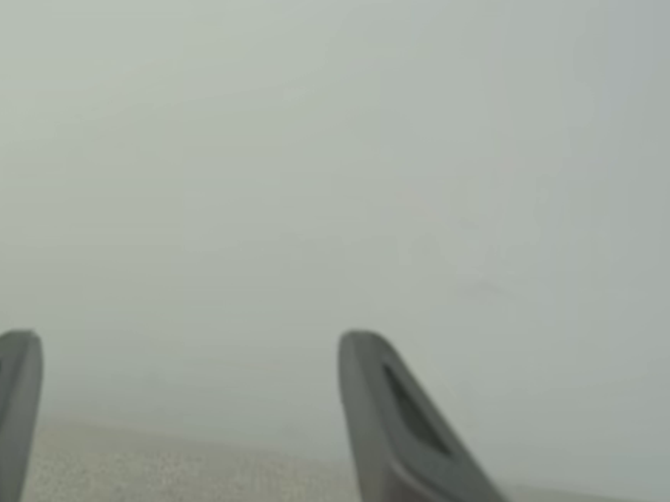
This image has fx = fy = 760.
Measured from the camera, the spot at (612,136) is 62.4 cm away.
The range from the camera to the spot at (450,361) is 67.6 cm.
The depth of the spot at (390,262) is 64.8 cm.
